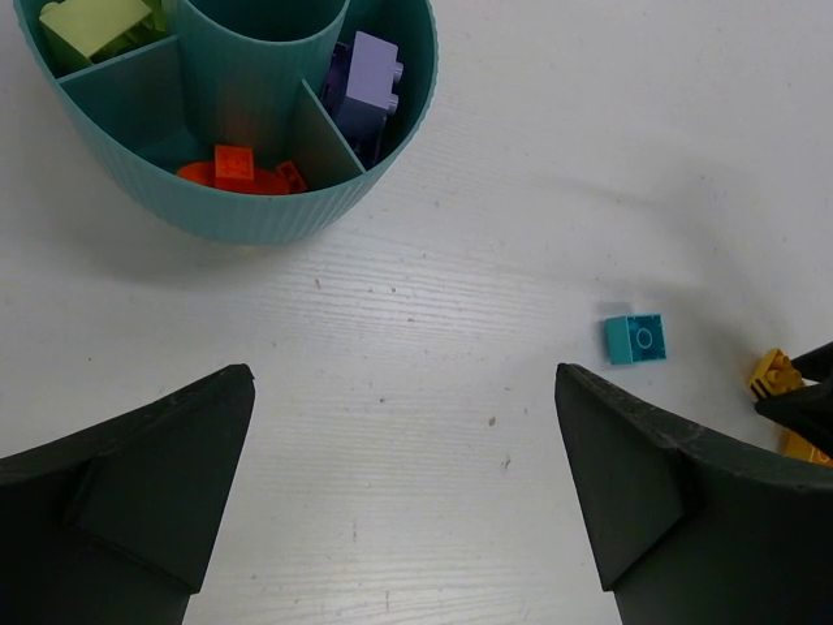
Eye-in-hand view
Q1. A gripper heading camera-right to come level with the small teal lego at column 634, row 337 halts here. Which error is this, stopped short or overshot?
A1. Stopped short

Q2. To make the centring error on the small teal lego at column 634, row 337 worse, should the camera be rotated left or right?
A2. Left

